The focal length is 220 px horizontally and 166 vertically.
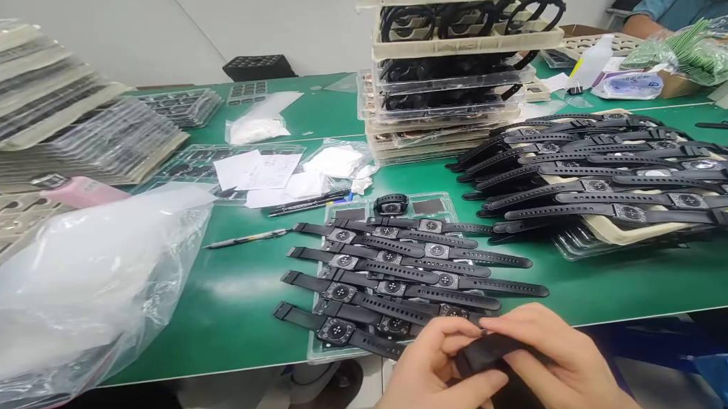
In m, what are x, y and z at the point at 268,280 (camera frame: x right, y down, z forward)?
(-0.139, 0.153, 0.386)

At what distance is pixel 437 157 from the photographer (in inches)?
18.49

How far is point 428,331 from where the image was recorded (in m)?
0.194

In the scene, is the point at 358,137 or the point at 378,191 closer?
the point at 378,191

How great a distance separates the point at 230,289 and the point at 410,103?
1.556 feet

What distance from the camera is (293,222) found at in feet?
1.496

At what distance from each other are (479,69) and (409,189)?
0.923ft

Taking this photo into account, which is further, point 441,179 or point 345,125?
point 345,125

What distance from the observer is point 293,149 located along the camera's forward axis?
1.992ft

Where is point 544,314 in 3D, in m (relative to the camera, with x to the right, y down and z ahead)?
(0.161, 0.134, 0.167)

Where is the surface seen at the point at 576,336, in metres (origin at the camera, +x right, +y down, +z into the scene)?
(0.176, 0.148, 0.148)

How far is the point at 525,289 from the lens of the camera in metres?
0.259

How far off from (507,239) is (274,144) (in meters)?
0.615

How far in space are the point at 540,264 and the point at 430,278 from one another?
0.181m

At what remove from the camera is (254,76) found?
6.015 ft

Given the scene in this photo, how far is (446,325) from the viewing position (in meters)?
0.192

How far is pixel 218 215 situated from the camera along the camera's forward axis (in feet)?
1.854

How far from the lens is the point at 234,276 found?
0.415 metres

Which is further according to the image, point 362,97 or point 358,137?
point 358,137

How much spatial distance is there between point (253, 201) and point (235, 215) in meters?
0.085

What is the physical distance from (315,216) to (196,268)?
22.2 cm
